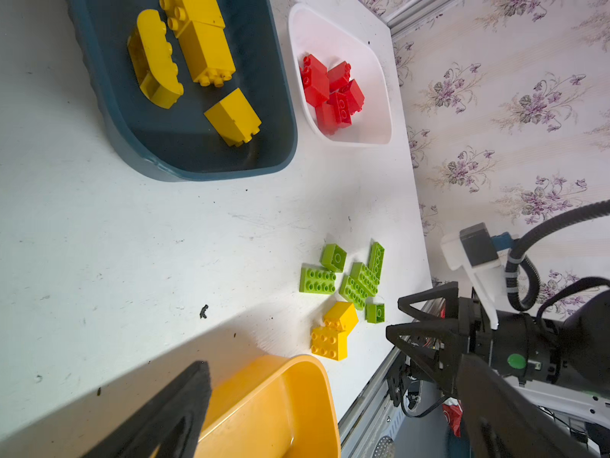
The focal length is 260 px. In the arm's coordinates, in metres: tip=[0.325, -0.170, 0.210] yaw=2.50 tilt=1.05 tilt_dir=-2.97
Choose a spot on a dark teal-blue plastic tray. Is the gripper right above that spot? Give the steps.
Dark teal-blue plastic tray: at (170, 144)
Spot straight below the gripper: (160, 322)
Error right in the image ~ -0.013 m, after correcting for the viewing angle (in raw pixels, the point is right of the landing spot)
Error up in the image ~ 0.150 m
Image right, in the arm's axes = (cos(yaw), sin(yaw)) = (cos(2.50), sin(2.50)) = (-0.801, 0.598)
Image up, in the arm's axes = (-sin(yaw), cos(yaw)) = (-0.598, -0.801)
Move = error right * image right + error up * image up = -0.013 * (-0.801, 0.598) + 0.150 * (-0.598, -0.801) = (-0.079, -0.128) m
Goal = tip + move = (0.325, -0.170) + (-0.079, -0.128) = (0.246, -0.298) m
Distance to move = sqrt((-0.079)**2 + (-0.128)**2) = 0.150 m
Lined up (within 0.02 m)? 0.150 >= 0.02, so no
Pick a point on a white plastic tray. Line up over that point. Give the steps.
White plastic tray: at (320, 39)
Spot straight below the gripper: (160, 322)
Error right in the image ~ 0.146 m
Error up in the image ~ 0.363 m
Image right, in the arm's axes = (cos(yaw), sin(yaw)) = (cos(2.50), sin(2.50)) = (-0.801, 0.598)
Image up, in the arm's axes = (-sin(yaw), cos(yaw)) = (-0.598, -0.801)
Move = error right * image right + error up * image up = 0.146 * (-0.801, 0.598) + 0.363 * (-0.598, -0.801) = (-0.334, -0.203) m
Goal = tip + move = (0.325, -0.170) + (-0.334, -0.203) = (-0.009, -0.373) m
Distance to move = sqrt((-0.334)**2 + (-0.203)**2) = 0.391 m
Lined up already (within 0.02 m)? 0.391 >= 0.02, so no
